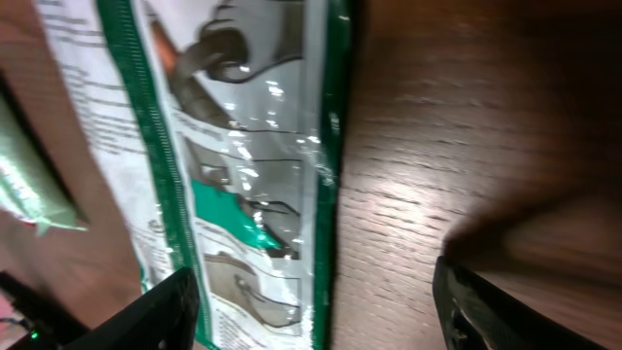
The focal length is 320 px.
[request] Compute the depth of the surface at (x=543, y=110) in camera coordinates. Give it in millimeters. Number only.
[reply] 67
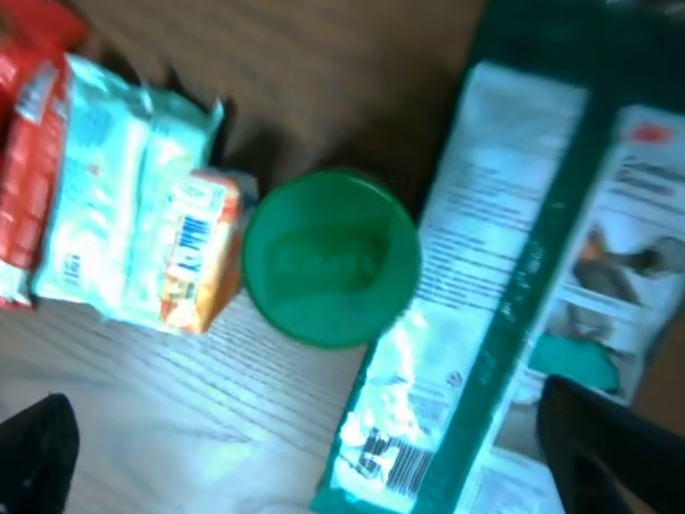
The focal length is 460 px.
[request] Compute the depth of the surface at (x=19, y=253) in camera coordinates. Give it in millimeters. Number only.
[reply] 247
